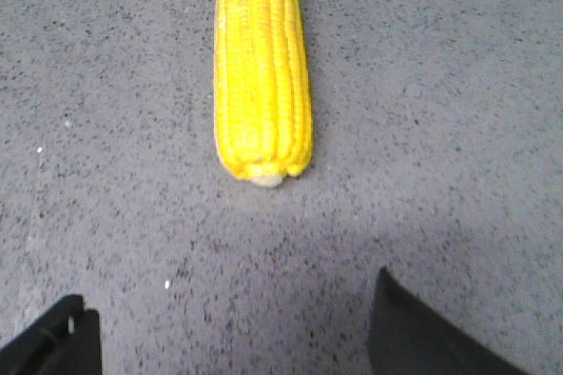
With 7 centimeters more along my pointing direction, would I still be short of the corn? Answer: yes
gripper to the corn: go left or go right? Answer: right
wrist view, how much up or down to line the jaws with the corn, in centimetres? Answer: up 2.8 centimeters
